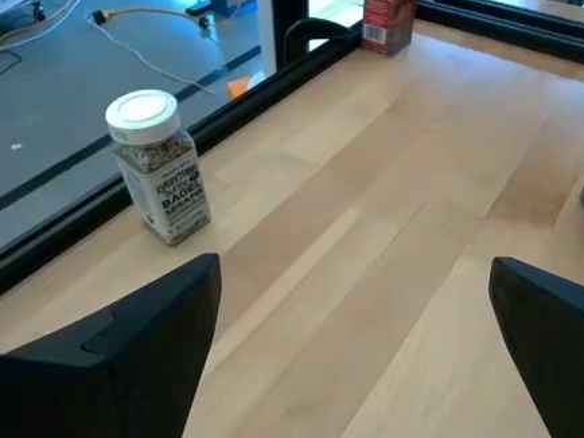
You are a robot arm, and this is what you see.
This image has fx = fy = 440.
Before I do anything, I need to know how wide the white lid is. (Unit: centimeters)
=> 4.2
